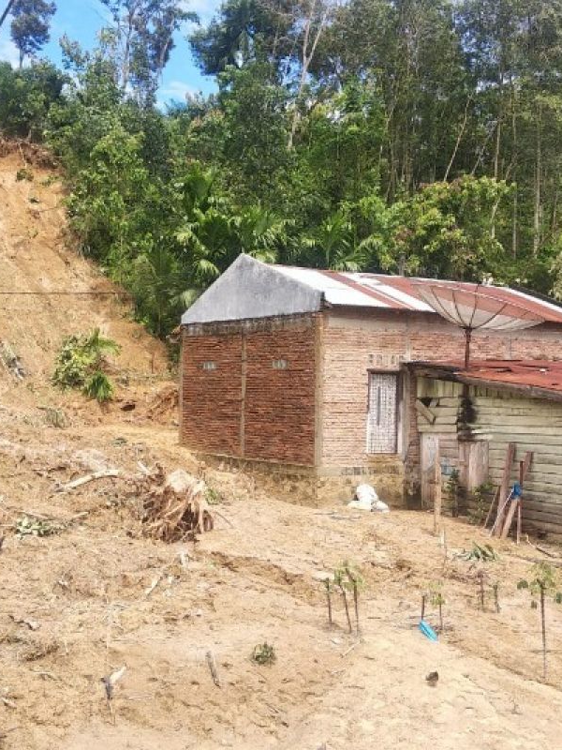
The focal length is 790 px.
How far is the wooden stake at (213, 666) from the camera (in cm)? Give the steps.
Edges: (208, 650), (217, 687)
Actual span: about 33.0 cm
Span in the image = sqrt((217 - 208)^2 + (687 - 650)^2) = 38 px
Distance = focal length * actual span / span in the image = 790 * 33.0 / 38 = 686.1 cm
